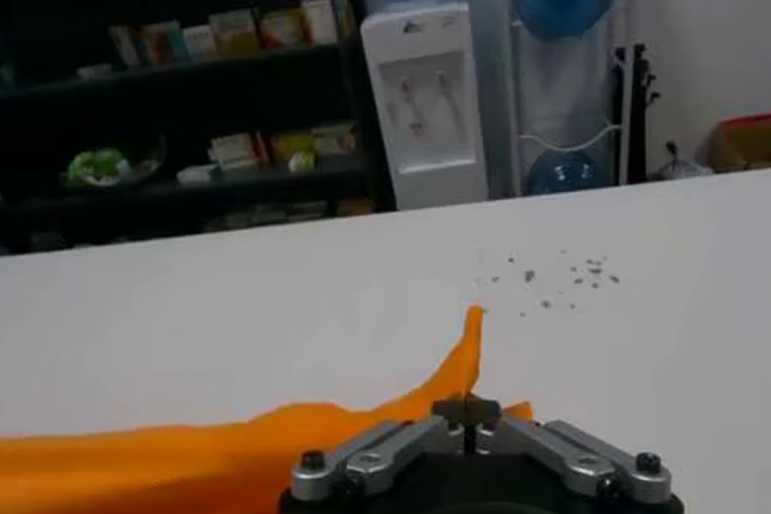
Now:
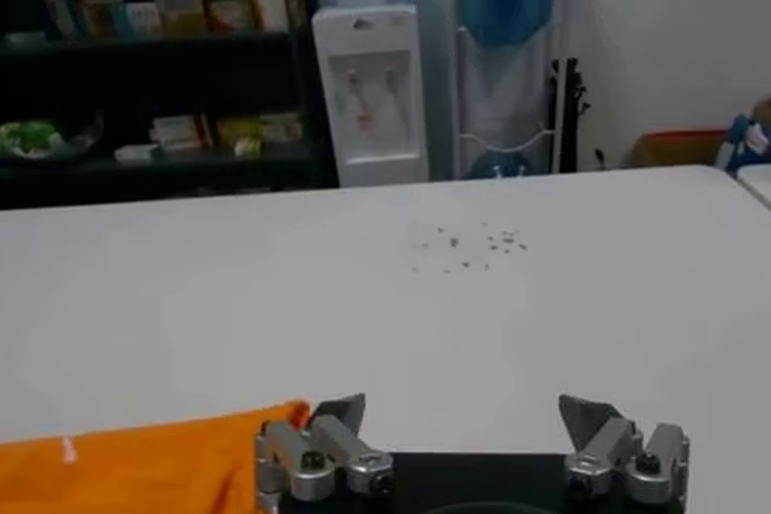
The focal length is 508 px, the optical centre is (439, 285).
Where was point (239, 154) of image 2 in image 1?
[293, 169]
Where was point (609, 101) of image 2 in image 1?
[680, 88]
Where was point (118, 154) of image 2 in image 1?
[180, 176]
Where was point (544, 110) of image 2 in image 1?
[608, 103]
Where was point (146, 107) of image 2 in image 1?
[204, 128]
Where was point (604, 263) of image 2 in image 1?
[722, 298]
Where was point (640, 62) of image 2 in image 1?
[714, 43]
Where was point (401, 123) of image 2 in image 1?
[456, 127]
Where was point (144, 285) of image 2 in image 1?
[183, 336]
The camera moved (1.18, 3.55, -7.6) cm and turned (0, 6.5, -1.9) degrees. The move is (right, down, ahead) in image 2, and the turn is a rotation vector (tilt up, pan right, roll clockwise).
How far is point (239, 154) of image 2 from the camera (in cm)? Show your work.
Same point in image 1: (293, 169)
Lens distortion: small
Without the rotation = (293, 169) rotated by (0, -6.5, 1.9) degrees = (232, 158)
Shift in x = 232 − 239 = -7 px, too small to triangulate
Depth by eye ≈ 170.7 cm
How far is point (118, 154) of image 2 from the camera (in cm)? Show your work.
Same point in image 1: (180, 176)
Lens distortion: small
Without the rotation = (180, 176) rotated by (0, -6.5, 1.9) degrees = (107, 158)
Shift in x = 107 − 118 = -11 px
Pixels from centre = 107 − 439 = -332 px
Depth = (focal length × move right − pixels from centre × move ahead) / shift = (508 × 1.18 − (-332) × (-7.6)) / (-11) = (599.44 − 2523.2) / (-11) = -1923.76 / (-11) = 174.9 cm
